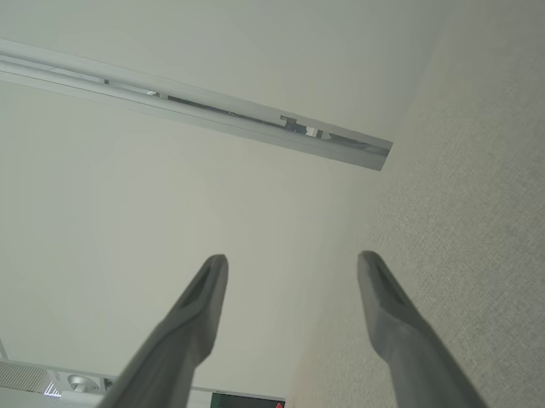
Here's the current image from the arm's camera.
1. Pixel x=452, y=231 to pixel x=416, y=206, how far? In mm, please.
71 mm
2. In this picture, how far from the camera is pixel x=452, y=231? In mm, please.
238 mm
3. If I drew a straight line from pixel x=33, y=12 to pixel x=490, y=113, how long would it be? In mm, please.
742 mm
4. Along the optical axis, what's the offset from pixel x=416, y=206 to pixel x=242, y=58? In mm, please.
311 mm
5. I need to know which of pixel x=490, y=113 and pixel x=315, y=208 is farther from the camera.
pixel x=315, y=208
6. whether pixel x=33, y=12 is farther from the viewer than pixel x=490, y=31
yes
